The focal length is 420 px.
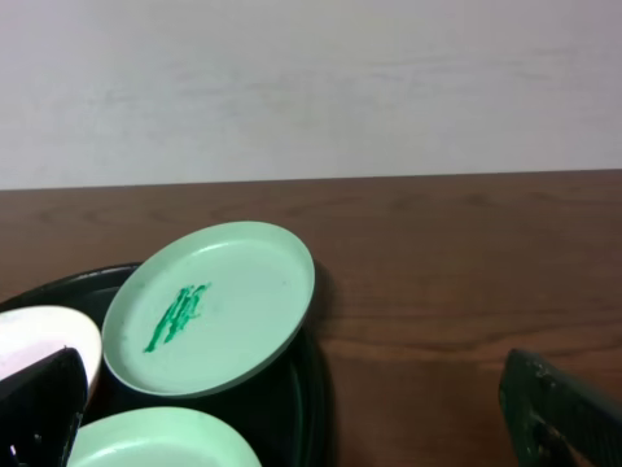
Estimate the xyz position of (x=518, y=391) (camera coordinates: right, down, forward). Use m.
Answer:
(0.044, 0.033, 0.092)

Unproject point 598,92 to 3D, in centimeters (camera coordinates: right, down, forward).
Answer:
(34.4, -16.9, 52.1)

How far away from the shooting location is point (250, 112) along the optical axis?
0.585 m

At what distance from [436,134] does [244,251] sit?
1.054 feet

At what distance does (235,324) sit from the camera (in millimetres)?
340

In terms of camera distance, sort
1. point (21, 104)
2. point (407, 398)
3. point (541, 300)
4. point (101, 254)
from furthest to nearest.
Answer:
1. point (21, 104)
2. point (101, 254)
3. point (541, 300)
4. point (407, 398)

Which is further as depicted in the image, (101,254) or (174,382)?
(101,254)

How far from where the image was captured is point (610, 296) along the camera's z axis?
36.1 centimetres

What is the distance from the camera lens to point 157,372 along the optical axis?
0.312 metres

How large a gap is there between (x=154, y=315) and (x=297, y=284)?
0.419 feet

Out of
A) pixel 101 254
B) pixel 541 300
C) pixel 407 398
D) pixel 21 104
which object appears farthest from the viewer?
pixel 21 104

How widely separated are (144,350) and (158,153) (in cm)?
39.3

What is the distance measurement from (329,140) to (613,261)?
13.91 inches

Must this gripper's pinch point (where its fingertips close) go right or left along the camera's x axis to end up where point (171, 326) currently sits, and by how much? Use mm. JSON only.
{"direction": "left", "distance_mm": 112}

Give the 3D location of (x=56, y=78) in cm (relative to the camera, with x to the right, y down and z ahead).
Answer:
(-37.9, -23.1, 59.9)

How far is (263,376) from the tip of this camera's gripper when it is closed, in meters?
0.230

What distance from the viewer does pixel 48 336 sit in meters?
0.359

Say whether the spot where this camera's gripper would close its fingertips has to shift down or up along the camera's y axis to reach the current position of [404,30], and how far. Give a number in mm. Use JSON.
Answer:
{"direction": "up", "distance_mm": 278}

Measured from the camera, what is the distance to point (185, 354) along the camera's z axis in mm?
323

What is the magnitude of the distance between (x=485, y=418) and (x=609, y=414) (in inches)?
9.25

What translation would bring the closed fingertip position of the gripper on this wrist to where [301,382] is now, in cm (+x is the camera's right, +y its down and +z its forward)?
(-0.2, 7.4, 21.1)

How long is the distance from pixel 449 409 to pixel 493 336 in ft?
0.262

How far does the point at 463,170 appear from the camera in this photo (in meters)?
0.592

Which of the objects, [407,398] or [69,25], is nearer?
[407,398]

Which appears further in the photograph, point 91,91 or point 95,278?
point 91,91

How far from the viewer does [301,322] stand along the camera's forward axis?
311 mm

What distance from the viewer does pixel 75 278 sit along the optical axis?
0.410 m
